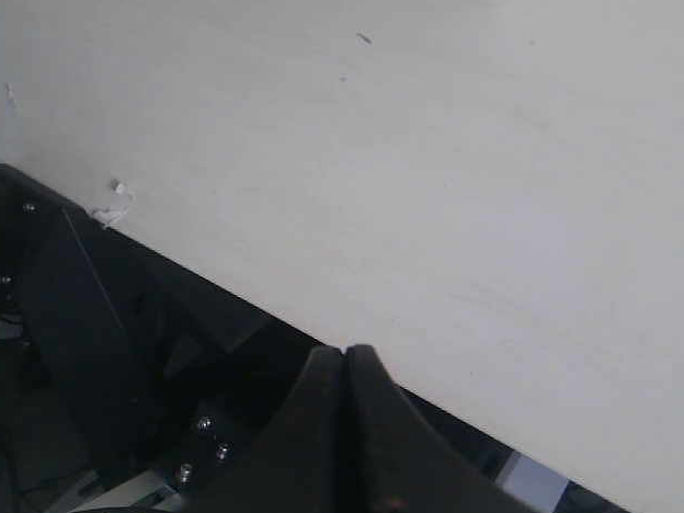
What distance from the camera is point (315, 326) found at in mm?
405

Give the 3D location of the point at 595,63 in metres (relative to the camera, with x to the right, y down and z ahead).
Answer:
(0.156, -0.119, 0.332)

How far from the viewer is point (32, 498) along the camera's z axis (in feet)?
1.899

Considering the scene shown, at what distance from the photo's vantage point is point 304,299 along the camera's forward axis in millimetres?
409

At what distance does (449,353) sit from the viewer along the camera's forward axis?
0.366 meters

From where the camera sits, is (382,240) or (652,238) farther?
(382,240)

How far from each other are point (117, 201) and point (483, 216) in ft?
1.046

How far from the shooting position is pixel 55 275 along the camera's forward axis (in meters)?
0.500

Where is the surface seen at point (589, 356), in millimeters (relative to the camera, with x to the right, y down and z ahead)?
(150, 61, 334)

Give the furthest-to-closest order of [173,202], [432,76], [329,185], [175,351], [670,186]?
1. [175,351]
2. [173,202]
3. [329,185]
4. [432,76]
5. [670,186]

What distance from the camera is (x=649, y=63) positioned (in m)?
0.321

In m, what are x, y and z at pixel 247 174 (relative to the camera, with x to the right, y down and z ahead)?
(-0.076, -0.065, 0.429)

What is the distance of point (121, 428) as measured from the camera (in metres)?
0.513

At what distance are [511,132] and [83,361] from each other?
0.426m

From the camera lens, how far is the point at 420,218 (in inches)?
14.74

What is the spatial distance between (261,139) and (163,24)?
146 millimetres

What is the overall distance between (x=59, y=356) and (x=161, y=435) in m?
0.124

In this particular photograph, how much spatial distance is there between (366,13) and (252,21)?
0.098m

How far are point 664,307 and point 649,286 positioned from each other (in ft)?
0.046

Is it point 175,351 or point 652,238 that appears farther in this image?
point 175,351

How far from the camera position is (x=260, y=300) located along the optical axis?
1.391ft

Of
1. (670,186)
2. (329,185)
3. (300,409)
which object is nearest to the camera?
(300,409)

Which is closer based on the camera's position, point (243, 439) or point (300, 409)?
point (300, 409)
